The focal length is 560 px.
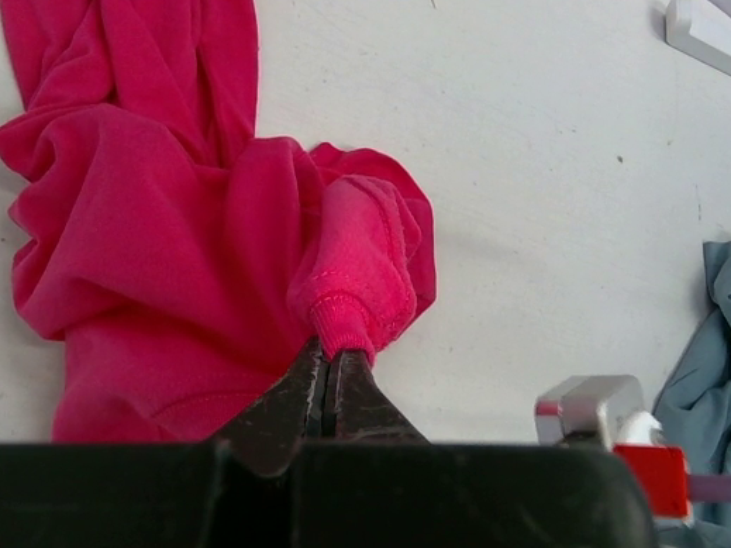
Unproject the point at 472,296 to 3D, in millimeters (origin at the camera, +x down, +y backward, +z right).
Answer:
(15, -375, 72)

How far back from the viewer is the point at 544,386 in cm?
39.5

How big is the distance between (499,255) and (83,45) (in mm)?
279

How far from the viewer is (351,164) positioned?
0.33 meters

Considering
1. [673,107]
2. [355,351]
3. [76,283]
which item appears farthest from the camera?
[673,107]

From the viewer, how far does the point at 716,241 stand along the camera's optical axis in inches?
20.55

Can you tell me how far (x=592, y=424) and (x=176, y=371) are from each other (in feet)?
0.51

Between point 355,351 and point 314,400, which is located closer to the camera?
point 314,400

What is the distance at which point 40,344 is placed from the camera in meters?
0.25

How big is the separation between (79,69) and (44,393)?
0.15m

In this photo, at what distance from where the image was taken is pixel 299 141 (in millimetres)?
328

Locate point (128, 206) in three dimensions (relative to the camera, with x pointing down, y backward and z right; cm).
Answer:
(-2.7, -21.7, -9.4)

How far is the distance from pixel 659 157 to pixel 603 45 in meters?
0.11

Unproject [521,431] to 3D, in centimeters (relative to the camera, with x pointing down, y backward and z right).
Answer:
(10.9, -38.0, 10.8)

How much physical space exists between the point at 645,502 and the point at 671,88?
0.58 metres

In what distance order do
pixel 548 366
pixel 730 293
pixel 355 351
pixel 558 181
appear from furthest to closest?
pixel 730 293
pixel 558 181
pixel 548 366
pixel 355 351

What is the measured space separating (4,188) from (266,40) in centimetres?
16.4

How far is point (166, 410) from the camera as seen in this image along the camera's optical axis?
0.702 ft

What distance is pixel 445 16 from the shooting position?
39.6 centimetres

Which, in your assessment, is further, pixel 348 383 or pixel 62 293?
pixel 62 293

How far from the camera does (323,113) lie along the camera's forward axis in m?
0.34

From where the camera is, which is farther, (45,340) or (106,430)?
(45,340)

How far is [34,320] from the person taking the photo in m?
0.23
